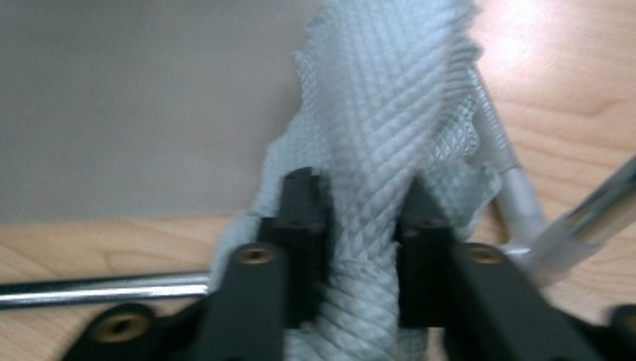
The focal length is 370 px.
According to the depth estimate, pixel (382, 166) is 3.2 inches from the camera.
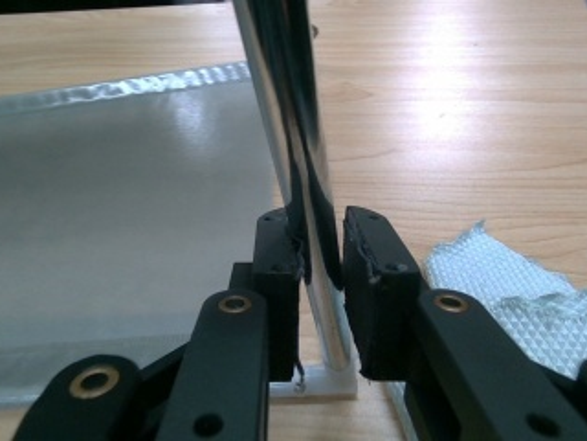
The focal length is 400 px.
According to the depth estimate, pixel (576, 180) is 8.6 inches from the camera.
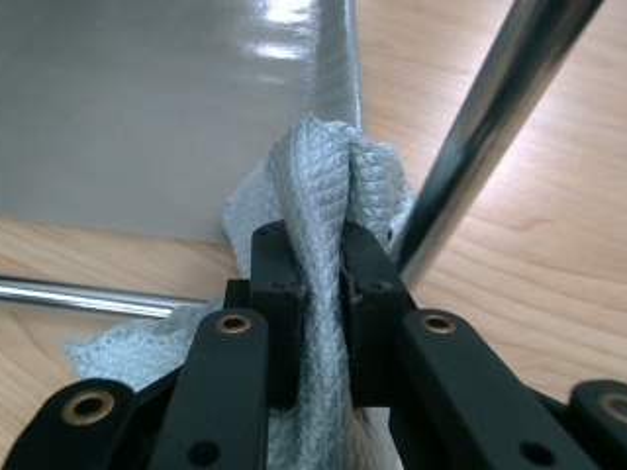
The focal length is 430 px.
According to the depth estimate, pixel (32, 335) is 4.6 inches from the camera.
